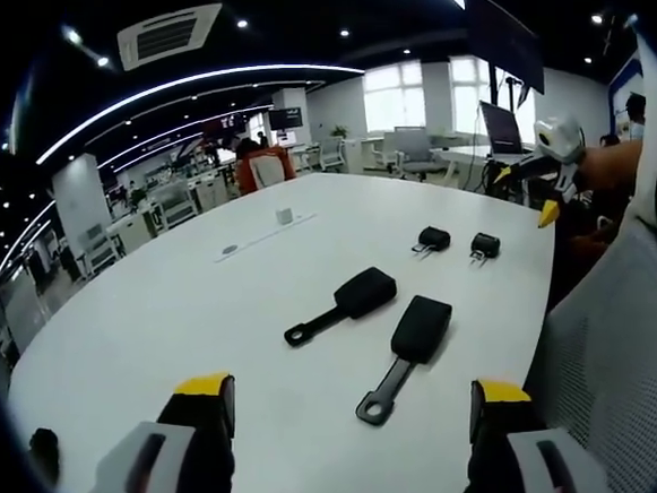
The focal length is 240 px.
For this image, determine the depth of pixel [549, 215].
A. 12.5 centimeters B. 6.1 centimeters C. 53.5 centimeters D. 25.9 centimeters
D
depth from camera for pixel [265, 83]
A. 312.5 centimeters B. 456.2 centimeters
B
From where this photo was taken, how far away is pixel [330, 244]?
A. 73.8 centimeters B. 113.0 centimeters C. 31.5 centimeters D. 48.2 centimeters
D
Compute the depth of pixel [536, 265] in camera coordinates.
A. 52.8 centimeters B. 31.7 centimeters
B
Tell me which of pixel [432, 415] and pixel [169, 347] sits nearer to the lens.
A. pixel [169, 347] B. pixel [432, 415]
B
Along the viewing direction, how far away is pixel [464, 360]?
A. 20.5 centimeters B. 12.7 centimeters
A
